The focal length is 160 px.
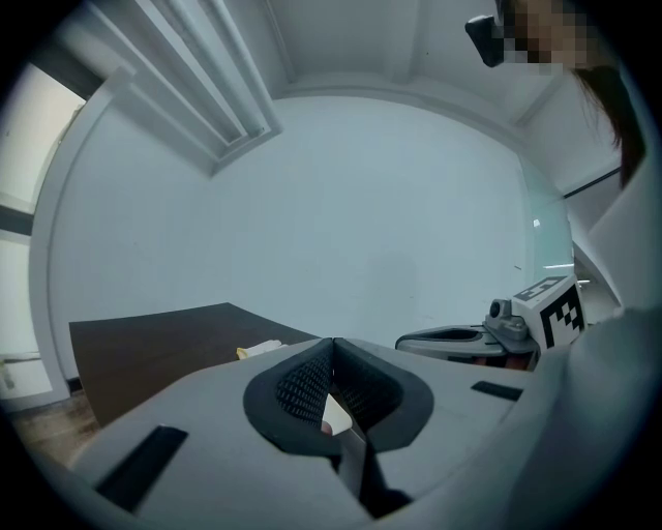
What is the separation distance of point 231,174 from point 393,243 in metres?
1.29

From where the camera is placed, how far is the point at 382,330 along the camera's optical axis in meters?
0.78

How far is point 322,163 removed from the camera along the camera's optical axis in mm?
922

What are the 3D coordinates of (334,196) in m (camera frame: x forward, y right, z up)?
(0.884, 0.012, 0.401)

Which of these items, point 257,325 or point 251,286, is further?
point 251,286

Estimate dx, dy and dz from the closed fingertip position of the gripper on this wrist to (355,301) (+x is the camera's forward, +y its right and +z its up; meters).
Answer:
(0.701, 0.112, -0.149)

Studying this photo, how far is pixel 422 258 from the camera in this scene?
2.609ft

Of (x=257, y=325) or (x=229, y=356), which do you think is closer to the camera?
(x=229, y=356)

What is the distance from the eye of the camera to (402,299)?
0.79m

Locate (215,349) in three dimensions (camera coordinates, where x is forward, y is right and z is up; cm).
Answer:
(41.8, -39.5, -29.1)

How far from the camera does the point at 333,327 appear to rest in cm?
81.0

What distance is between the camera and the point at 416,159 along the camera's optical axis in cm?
85.6

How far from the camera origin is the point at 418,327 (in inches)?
29.98

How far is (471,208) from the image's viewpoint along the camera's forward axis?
0.79 meters

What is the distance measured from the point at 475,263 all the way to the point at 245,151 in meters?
1.84

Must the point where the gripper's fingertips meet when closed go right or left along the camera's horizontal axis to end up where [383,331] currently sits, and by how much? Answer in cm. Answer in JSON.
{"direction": "right", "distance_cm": 26.4}

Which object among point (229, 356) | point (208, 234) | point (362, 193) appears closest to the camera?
point (229, 356)

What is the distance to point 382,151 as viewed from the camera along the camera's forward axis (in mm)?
886

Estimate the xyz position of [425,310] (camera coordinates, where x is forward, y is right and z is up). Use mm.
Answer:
(767, 510, -255)

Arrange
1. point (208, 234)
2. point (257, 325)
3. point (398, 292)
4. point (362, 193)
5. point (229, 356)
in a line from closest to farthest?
point (229, 356)
point (257, 325)
point (398, 292)
point (362, 193)
point (208, 234)

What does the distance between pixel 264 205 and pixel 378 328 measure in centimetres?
101.1

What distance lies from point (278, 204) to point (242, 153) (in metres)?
0.67

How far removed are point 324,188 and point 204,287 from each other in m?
1.07

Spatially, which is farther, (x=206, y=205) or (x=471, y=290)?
(x=206, y=205)

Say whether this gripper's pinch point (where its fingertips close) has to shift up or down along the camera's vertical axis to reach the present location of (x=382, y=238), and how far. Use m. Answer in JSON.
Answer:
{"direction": "up", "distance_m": 0.191}

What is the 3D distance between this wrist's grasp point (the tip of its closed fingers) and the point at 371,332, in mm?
774

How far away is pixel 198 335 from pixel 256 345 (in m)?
0.23
